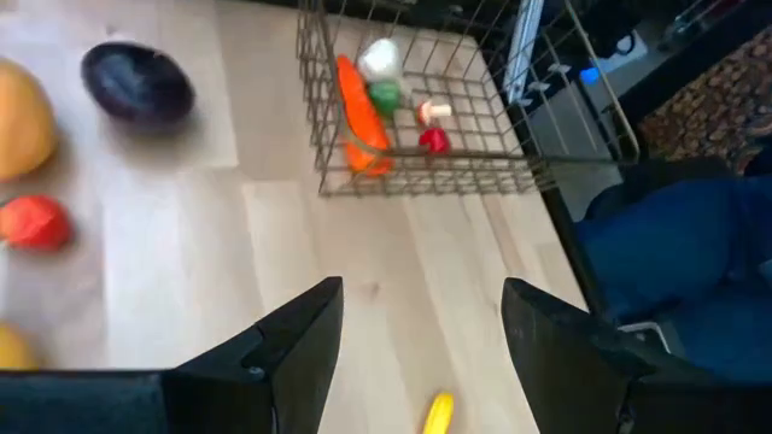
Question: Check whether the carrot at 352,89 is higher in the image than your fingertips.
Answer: Yes.

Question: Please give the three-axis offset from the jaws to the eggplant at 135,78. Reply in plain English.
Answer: Approximately 18.2 cm to the left, 5.7 cm up and 18.0 cm forward.

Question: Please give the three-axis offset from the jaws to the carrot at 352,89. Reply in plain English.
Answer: Approximately 4.6 cm to the left, 4.6 cm up and 29.5 cm forward.

